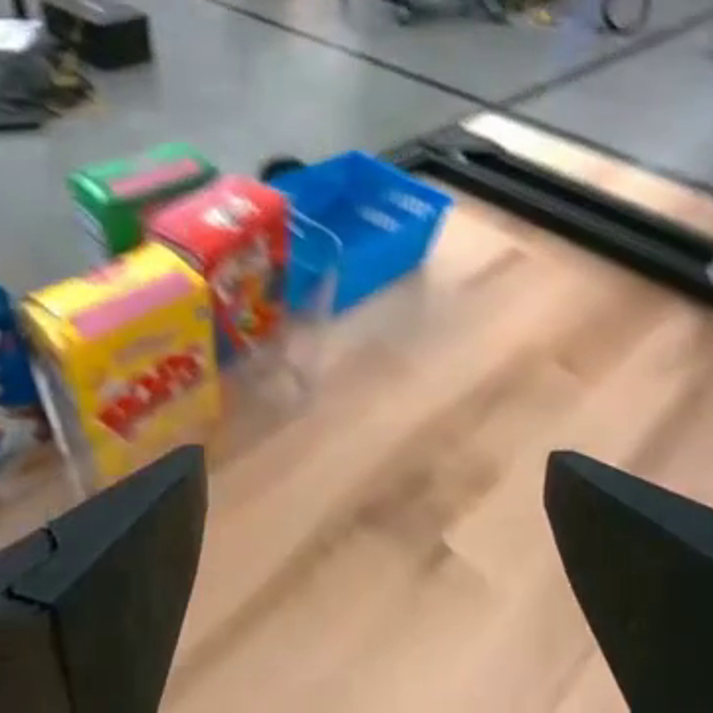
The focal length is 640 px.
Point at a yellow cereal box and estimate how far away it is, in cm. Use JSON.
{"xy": [119, 323], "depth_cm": 27.0}
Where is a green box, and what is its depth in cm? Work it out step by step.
Position in the image: (119, 189)
Opposite edges: (80, 221), (204, 159)
Apparent size = sqrt((204 - 80)^2 + (221 - 159)^2) = 139 px
True size: about 7.9 cm
Depth = focal length * true size / apparent size = 640 * 7.9 / 139 = 36.4 cm
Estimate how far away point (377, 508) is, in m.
0.359
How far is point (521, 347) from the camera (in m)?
0.463
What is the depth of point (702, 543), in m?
0.071
